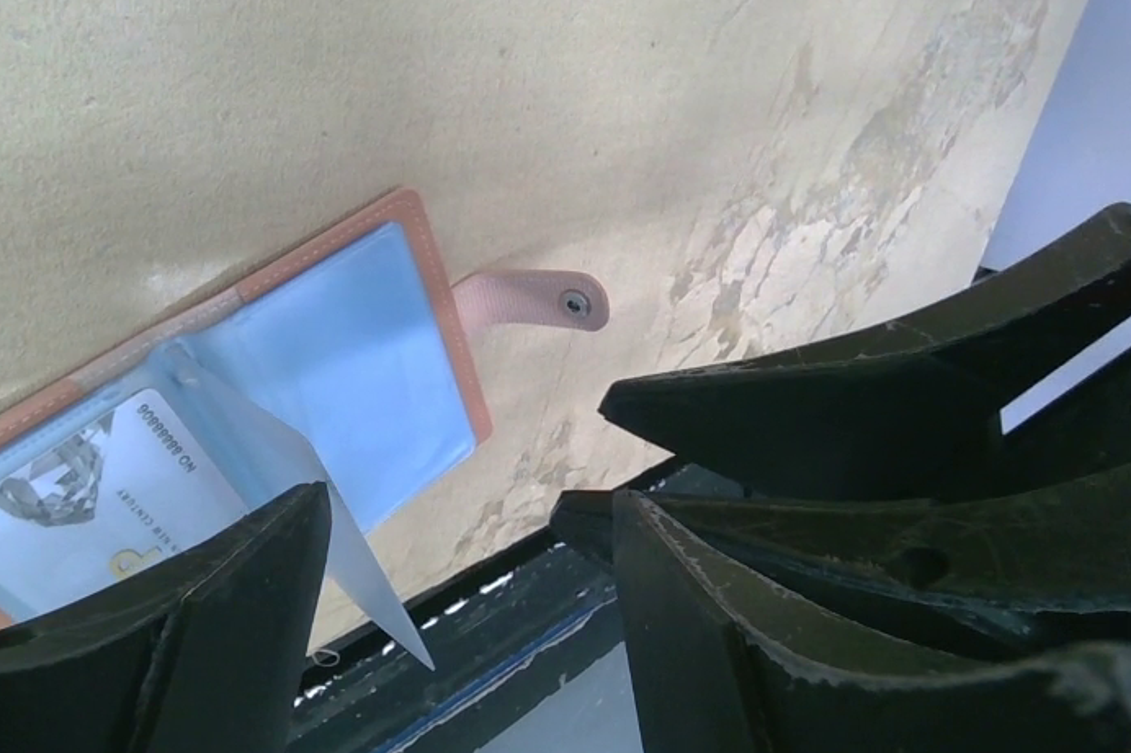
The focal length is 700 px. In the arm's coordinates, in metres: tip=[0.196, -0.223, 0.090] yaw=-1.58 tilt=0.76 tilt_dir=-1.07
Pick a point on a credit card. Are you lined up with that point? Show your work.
Credit card: at (72, 510)
Where the gripper would land, going straight down: (310, 376)
Offset right in the image ≈ -0.064 m
Offset up in the image ≈ -0.020 m
Image right, in the arm's axes = (cos(yaw), sin(yaw)) = (cos(-1.58), sin(-1.58)) = (-0.009, -1.000)
Image up, in the arm's axes = (-sin(yaw), cos(yaw)) = (1.000, -0.009)
Move = offset right × image right + offset up × image up = -0.064 × (-0.009, -1.000) + (-0.020) × (1.000, -0.009) = (-0.019, 0.064) m
Target = tip + move = (0.196, -0.223) + (-0.019, 0.064) = (0.177, -0.159) m
Distance to move = √((-0.019)² + 0.064²) = 0.067 m
Lined up (within 0.02 m)? 0.067 ≥ 0.02, so no
